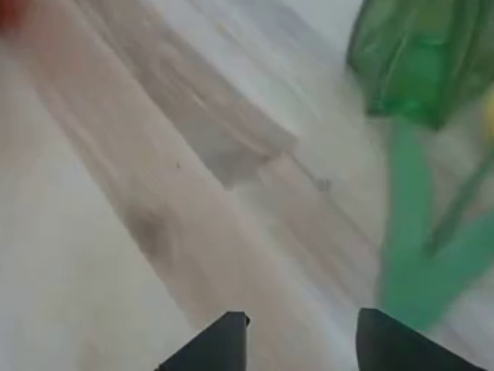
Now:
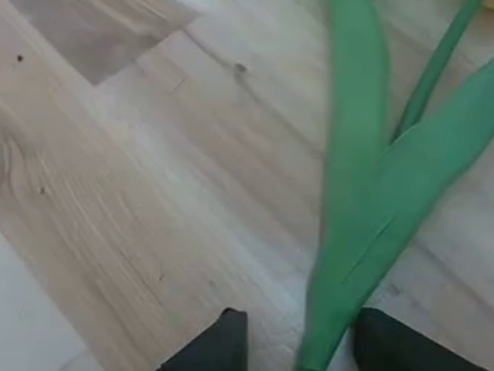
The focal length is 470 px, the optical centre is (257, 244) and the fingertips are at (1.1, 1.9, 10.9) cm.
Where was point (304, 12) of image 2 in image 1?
[372, 145]
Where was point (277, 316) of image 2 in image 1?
[341, 356]
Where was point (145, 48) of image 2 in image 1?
[260, 163]
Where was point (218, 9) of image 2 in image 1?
[309, 136]
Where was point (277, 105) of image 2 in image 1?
[350, 212]
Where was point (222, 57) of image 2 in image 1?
[313, 173]
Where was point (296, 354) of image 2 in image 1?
out of view
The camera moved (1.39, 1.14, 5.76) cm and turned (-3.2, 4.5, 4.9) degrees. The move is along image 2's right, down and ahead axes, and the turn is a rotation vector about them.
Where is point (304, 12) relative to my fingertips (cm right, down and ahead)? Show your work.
Same point in image 1: (372, 145)
Lens distortion: small
With the camera's turn undone = (372, 145) rotated by (3.2, -4.5, -4.9) degrees = (325, 111)
Parallax in y = 111 - 12 = 99 px
Pixels from centre = 111 - 244 = -133 px
Depth = (focal length * move down - pixels from centre * move ahead) / parallax = (470 * 1.14 - (-133) * 5.76) / 99 = (535.8 - (-766.08)) / 99 = 1301.88 / 99 = 13.2 cm
Right of the camera = (x - centre x) * depth / focal length = (304 - 257) * 13.2 / 470 = 1.3 cm
Down from the camera = (y - centre y) * depth / focal length = (12 - 244) * 13.2 / 470 = -6.5 cm
Offset = (right, down, depth) - fingertips = (1.3, -6.5, 13.2) - (1.1, 1.9, 10.9) = (0.2, -8.4, 2.3) cm
Between the fingers? no
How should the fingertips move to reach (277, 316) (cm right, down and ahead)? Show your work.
Same point in image 1: (341, 356)
Lens distortion: small
With the camera's turn undone = (341, 356) rotated by (3.2, -4.5, -4.9) degrees = (311, 322)
Parallax in x = 311 - 277 = 34 px
Pixels from centre = 311 - 257 = 54 px
Depth = (focal length * move right - pixels from centre * move ahead) / parallax = (470 * 1.39 - 54 * 5.76) / 34 = (653.3 - 311.04) / 34 = 342.26 / 34 = 10.1 cm
Right of the camera = (x - centre x) * depth / focal length = (277 - 257) * 10.1 / 470 = 0.4 cm
Down from the camera = (y - centre y) * depth / focal length = (316 - 244) * 10.1 / 470 = 1.5 cm
Offset = (right, down, depth) - fingertips = (0.4, 1.5, 10.1) - (1.1, 1.9, 10.9) = (-0.7, -0.4, -0.8) cm
Between the fingers? yes
